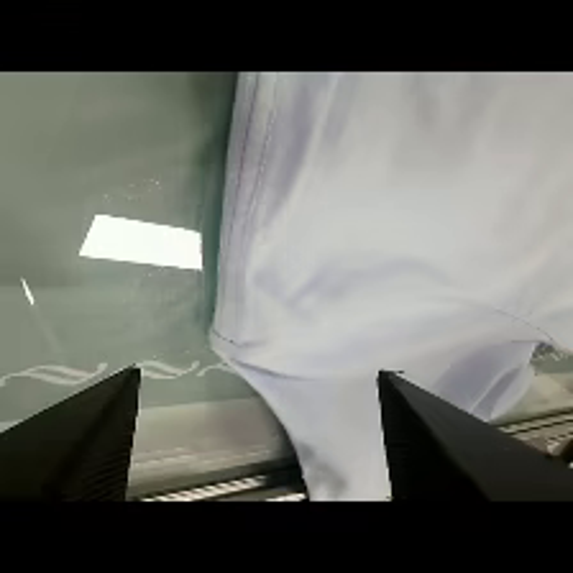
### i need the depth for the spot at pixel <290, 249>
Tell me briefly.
The z-distance from the camera to the spot at pixel <290, 249> is 22.7 cm.

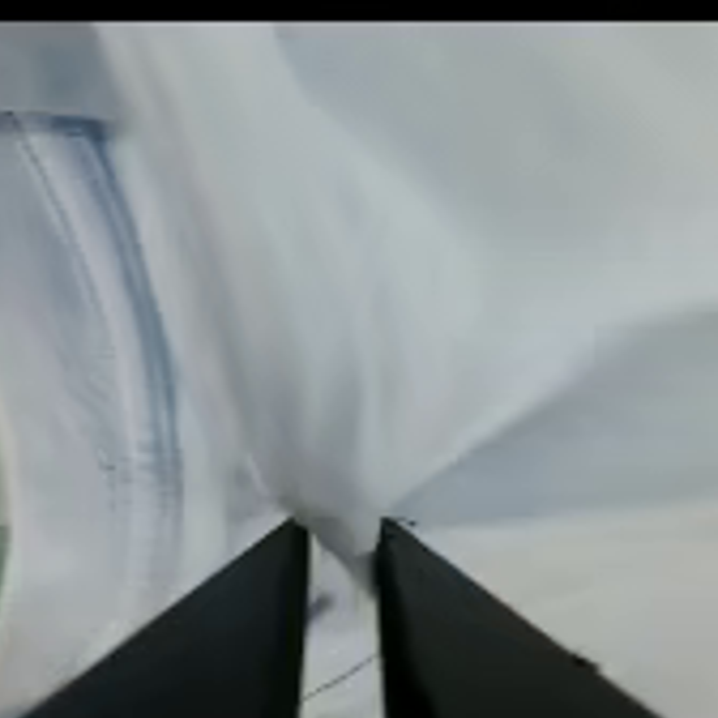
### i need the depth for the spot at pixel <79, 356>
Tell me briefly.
The z-distance from the camera to the spot at pixel <79, 356> is 18.8 cm.

